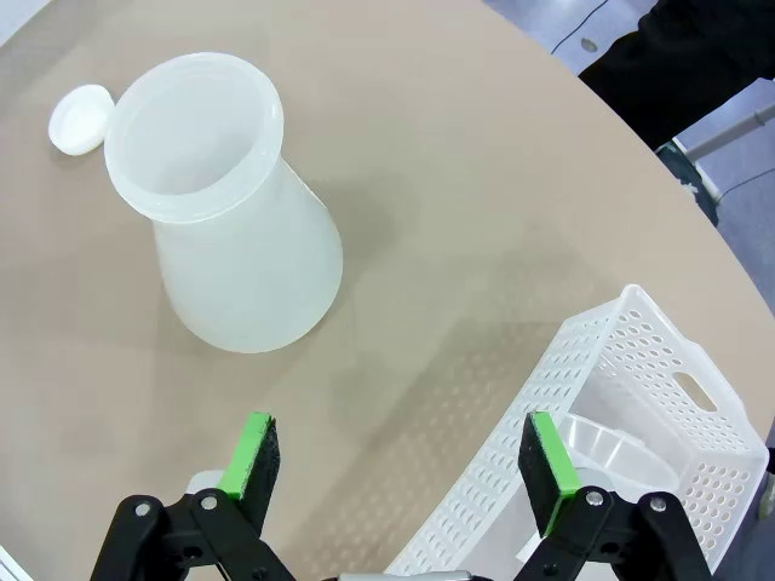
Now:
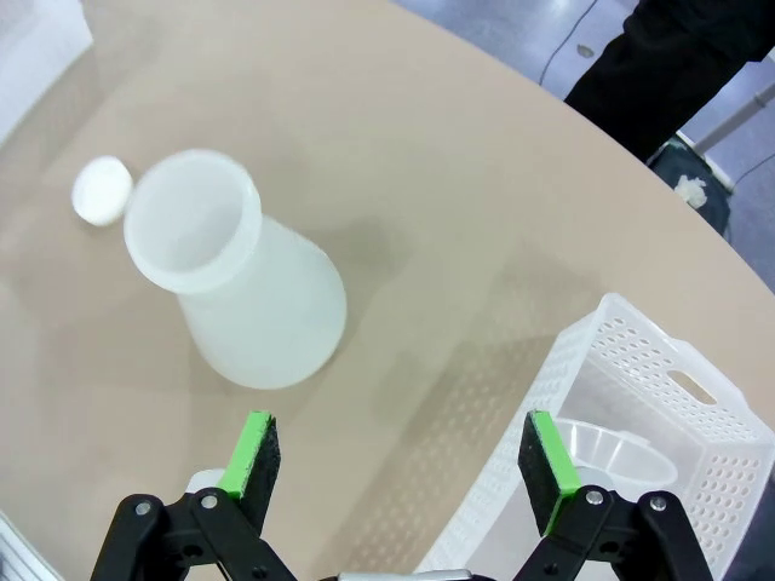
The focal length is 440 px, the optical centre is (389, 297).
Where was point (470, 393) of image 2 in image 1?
[466, 376]
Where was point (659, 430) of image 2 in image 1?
[651, 432]
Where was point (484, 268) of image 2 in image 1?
[493, 242]
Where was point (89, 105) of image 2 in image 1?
[79, 30]
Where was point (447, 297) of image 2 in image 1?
[451, 269]
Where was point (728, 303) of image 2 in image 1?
[727, 310]
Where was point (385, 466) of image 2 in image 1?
[369, 448]
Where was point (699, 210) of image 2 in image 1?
hidden
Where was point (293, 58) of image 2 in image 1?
out of view
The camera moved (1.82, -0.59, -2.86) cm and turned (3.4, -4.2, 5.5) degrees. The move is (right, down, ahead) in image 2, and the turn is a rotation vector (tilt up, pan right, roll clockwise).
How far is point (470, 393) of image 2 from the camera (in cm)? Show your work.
In image 1: (466, 376)
Lens distortion: small
With the camera's turn undone = (466, 376) rotated by (-3.4, 4.2, -5.5) degrees = (510, 395)
Shift in x = 510 - 470 = 40 px
Pixels from centre = 510 - 389 = 121 px
Depth = (focal length * move right - pixels from centre * move ahead) / shift = (440 * 1.82 - 121 * (-2.86)) / 40 = (800.8 - (-346.06)) / 40 = 1146.86 / 40 = 28.7 cm
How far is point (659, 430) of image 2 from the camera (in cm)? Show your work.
In image 1: (651, 432)
Lens distortion: too large to triangulate
Depth ≈ 29.7 cm
